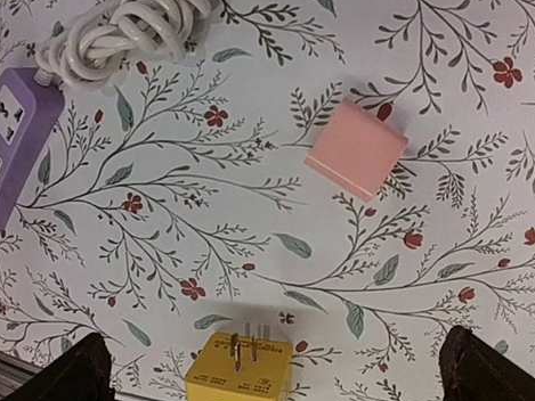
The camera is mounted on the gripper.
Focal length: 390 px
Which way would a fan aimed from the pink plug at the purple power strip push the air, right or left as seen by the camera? left
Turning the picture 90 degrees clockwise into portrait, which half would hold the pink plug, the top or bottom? bottom
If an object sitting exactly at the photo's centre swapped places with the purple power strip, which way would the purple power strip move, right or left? right
